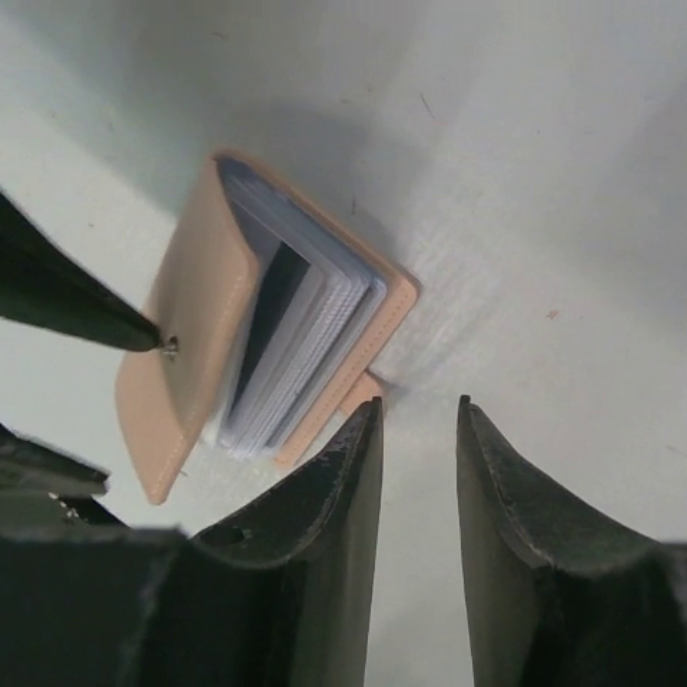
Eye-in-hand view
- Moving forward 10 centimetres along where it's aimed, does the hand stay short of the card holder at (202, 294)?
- no
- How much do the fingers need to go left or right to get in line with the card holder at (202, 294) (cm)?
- Measured sideways from the fingers, the position of the card holder at (202, 294) is 6.3 centimetres left.
